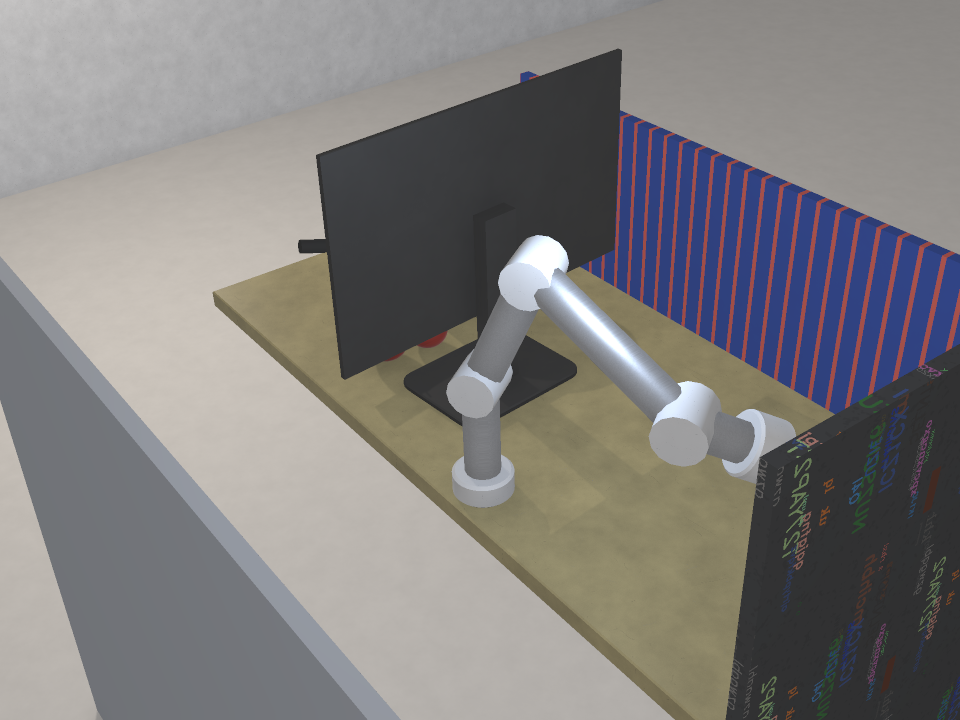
How far would I have to move to get from the spot at pixel (373,353) to the monitor at (466,218) in a straight line, in centimetres? Answer in JSON. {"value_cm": 22}
distance camera the monitor at (466,218)
Use centimetres. Answer in JSON. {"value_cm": 157}
Depth-wise, which is further back, the spot at pixel (788,149) or the spot at pixel (531,33)? Answer in JSON. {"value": "spot at pixel (531,33)"}
Is the spot at pixel (345,195) out past 74 cm from the camera? Answer in JSON. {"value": true}
Report the depth value at the spot at pixel (477,141). Use centimetres. Answer in JSON. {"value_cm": 153}
